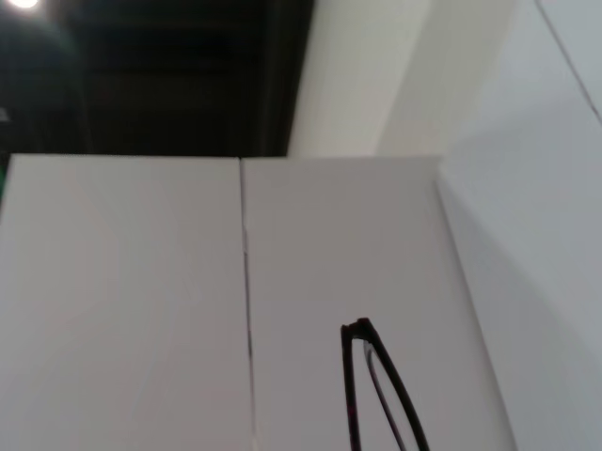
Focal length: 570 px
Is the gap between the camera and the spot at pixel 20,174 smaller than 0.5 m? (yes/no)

no

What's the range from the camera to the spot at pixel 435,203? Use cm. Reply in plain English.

The spot at pixel 435,203 appears at a camera distance of 106.0 cm.

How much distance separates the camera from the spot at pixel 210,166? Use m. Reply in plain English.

The distance from the camera to the spot at pixel 210,166 is 1.020 m.

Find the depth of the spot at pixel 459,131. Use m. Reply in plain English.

Seen from the camera, the spot at pixel 459,131 lies at a depth of 0.976 m.

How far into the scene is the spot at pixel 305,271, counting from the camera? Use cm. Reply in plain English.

The camera sees the spot at pixel 305,271 at a depth of 94.5 cm.

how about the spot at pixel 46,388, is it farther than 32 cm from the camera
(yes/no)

yes

